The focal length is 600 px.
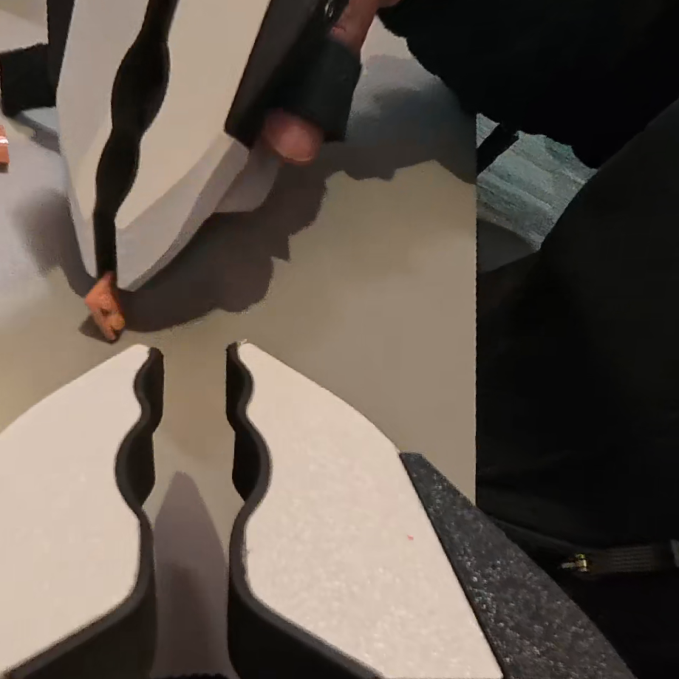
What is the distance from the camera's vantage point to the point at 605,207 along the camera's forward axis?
0.958 feet

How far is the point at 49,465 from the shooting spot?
8.1 cm

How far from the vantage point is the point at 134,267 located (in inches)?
6.76

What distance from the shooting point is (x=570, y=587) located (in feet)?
0.700

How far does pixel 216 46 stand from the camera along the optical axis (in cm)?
16.0

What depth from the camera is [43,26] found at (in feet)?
0.805

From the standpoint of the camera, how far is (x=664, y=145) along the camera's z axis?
11.25 inches

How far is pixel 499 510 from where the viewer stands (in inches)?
9.22

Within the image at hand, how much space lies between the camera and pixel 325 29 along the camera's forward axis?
0.162 metres
